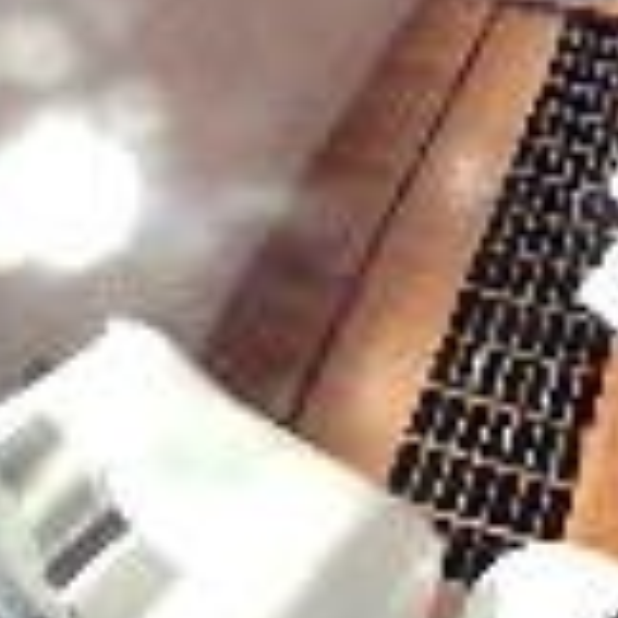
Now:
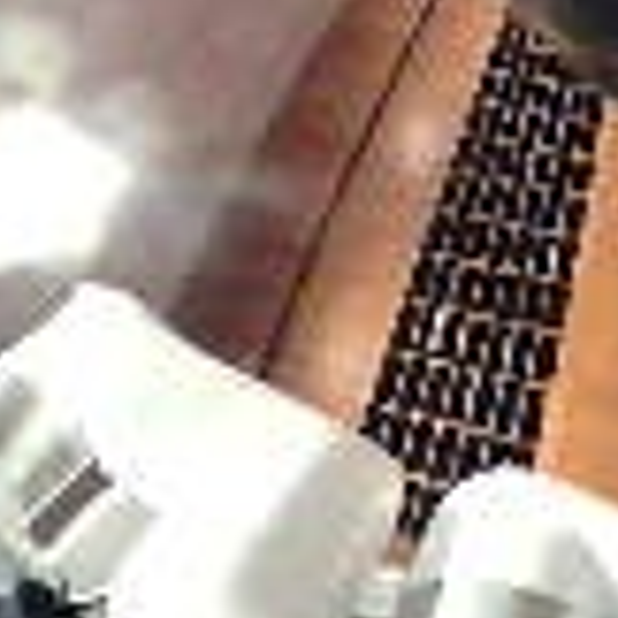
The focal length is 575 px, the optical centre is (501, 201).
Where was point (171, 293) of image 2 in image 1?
[206, 335]
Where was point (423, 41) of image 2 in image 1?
[473, 77]
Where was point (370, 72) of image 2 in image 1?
[419, 108]
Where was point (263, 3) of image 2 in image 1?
[315, 35]
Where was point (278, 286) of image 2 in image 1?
[317, 321]
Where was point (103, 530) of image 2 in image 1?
[120, 576]
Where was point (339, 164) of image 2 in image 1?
[386, 197]
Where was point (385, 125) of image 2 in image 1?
[431, 160]
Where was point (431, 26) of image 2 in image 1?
[482, 61]
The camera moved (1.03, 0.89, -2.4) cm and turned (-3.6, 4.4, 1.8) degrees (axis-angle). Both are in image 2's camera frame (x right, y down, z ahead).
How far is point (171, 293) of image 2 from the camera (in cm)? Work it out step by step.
Match in image 1: (206, 335)
Lens distortion: too large to triangulate
Depth by eye: about 288.6 cm
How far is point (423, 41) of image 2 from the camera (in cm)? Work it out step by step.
Match in image 1: (473, 77)
Lens distortion: small
With the camera's turn undone = (473, 77) rotated by (3.6, -4.4, -1.8) degrees = (423, 39)
Shift in y = 39 - 41 = -2 px, too small to triangulate
Depth by eye: about 396.2 cm
